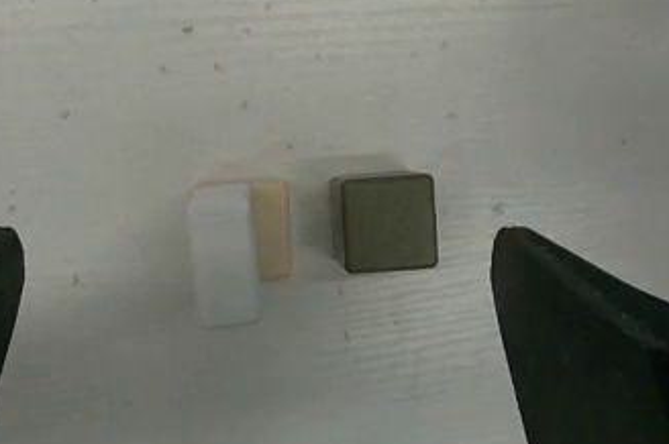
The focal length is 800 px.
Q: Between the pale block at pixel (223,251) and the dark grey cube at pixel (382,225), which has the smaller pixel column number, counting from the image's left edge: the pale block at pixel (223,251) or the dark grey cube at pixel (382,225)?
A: the pale block
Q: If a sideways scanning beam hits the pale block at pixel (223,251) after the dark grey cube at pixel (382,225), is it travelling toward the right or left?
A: left
